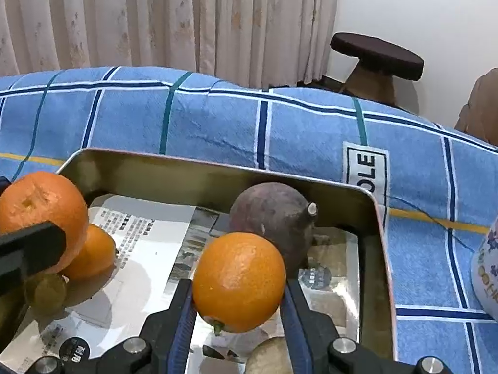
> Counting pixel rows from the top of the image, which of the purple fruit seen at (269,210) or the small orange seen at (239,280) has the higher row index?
the small orange
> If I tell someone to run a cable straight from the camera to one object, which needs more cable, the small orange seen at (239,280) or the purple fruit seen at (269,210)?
the purple fruit
